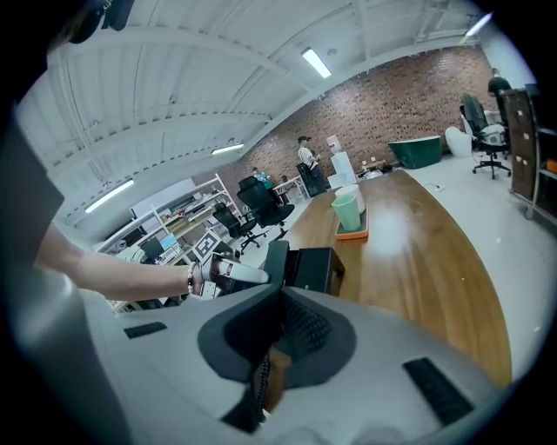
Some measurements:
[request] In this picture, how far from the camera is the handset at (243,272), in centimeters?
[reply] Close to 23 cm.
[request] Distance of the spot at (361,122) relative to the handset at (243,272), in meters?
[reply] About 3.70 m, straight-line.
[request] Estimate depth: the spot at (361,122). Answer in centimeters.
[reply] Roughly 232 cm.
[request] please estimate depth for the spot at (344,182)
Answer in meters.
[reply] Depth: 2.96 m.
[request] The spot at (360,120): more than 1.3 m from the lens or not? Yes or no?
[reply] yes
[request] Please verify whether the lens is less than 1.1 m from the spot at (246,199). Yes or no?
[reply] no
